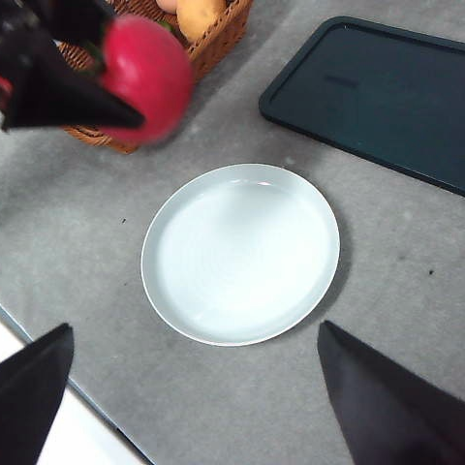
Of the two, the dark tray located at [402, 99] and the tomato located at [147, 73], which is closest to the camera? The tomato
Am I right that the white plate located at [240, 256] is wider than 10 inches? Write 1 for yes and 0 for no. 0
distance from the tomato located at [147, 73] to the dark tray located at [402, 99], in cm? 29.1 centimetres
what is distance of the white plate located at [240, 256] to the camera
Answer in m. 0.408 metres
